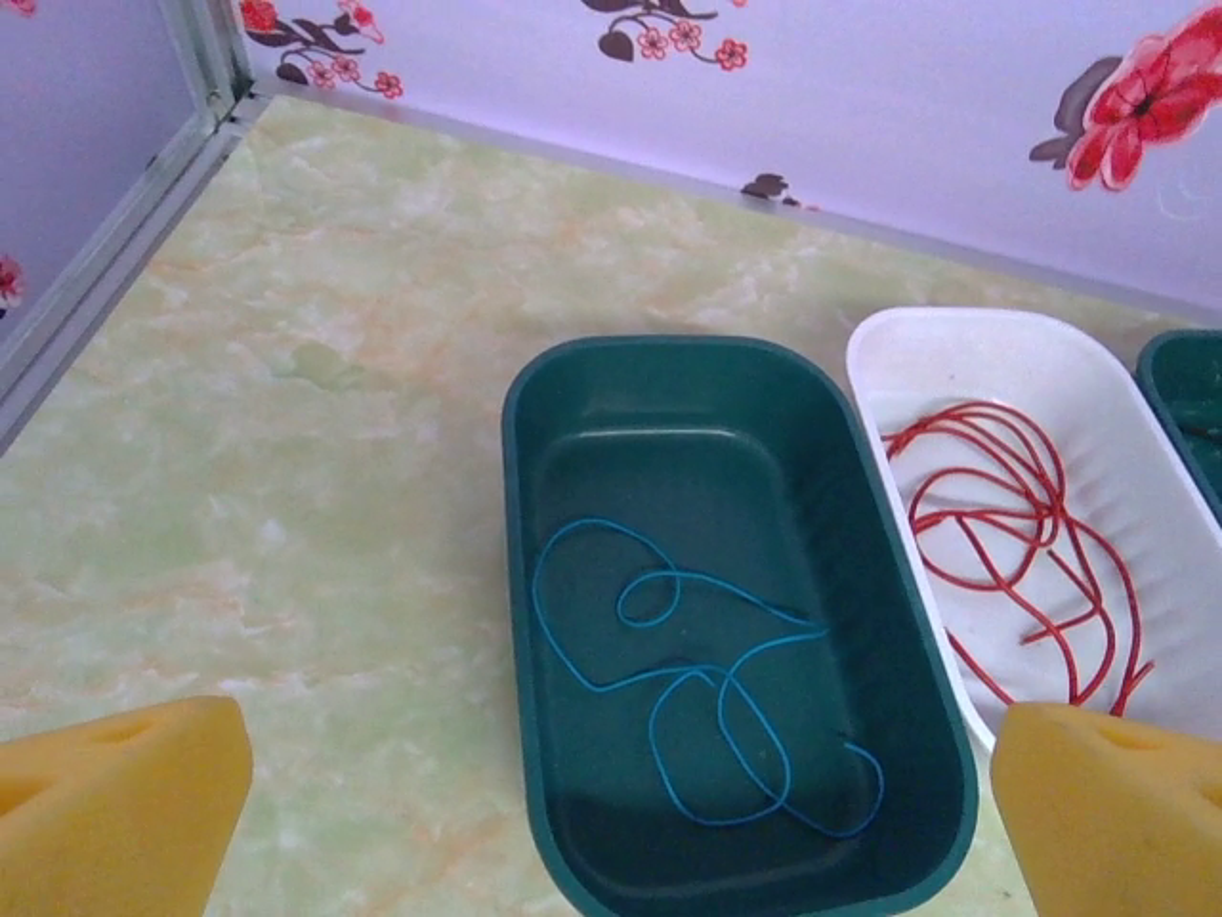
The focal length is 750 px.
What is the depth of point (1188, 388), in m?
0.457
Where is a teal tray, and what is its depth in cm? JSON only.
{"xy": [715, 444], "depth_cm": 40.4}
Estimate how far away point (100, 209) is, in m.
0.472
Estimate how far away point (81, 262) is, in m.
0.451
